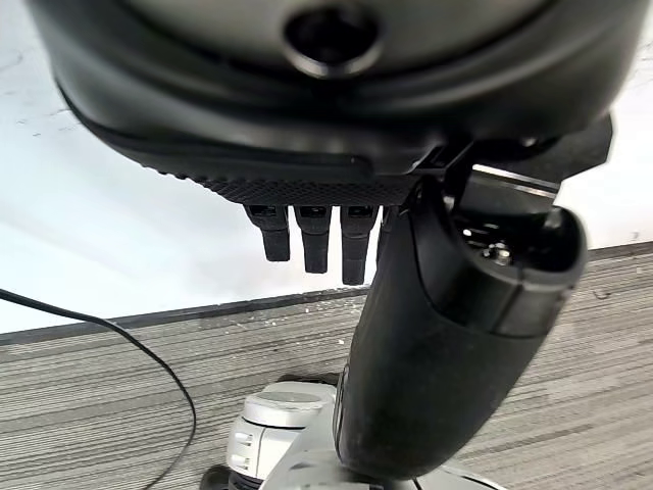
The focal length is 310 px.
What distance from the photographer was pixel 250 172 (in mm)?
64

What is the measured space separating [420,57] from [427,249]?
0.034m

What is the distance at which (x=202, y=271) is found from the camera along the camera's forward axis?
51.4cm

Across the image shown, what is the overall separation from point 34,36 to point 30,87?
4.6cm

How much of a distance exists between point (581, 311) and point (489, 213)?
2.544ft

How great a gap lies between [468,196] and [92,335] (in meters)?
0.720

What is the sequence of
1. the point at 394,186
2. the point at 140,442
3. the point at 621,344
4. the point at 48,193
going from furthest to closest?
1. the point at 621,344
2. the point at 140,442
3. the point at 48,193
4. the point at 394,186

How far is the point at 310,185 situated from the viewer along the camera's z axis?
0.086 meters

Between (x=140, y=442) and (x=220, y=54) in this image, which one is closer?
(x=220, y=54)

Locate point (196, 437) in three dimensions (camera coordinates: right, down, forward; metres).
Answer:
(-0.262, 0.326, 0.560)

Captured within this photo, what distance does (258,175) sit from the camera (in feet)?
0.213

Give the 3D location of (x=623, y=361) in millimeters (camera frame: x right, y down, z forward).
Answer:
(598, 222, 651)

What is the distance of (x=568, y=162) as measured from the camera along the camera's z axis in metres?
0.060

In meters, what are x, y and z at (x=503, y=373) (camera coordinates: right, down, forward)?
(0.037, 0.027, 0.071)

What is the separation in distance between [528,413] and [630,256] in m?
0.436

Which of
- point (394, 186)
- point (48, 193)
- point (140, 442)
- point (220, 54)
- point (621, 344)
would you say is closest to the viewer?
point (220, 54)

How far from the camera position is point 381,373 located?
0.084m

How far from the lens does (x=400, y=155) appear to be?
0.200 feet

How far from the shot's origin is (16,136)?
0.912ft

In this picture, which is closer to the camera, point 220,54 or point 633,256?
point 220,54

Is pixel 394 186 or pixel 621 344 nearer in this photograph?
pixel 394 186

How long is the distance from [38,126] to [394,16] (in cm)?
37.4

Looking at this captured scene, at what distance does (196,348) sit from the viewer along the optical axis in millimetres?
583
